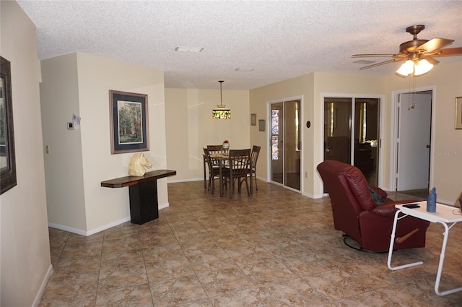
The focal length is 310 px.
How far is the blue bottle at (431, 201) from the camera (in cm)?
263.3
